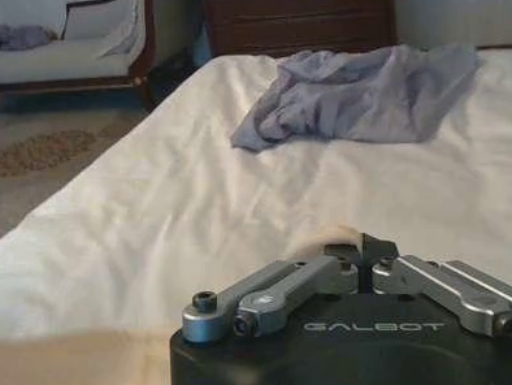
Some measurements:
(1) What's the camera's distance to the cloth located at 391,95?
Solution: 106.6 cm.
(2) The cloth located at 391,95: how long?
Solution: 48.4 cm.
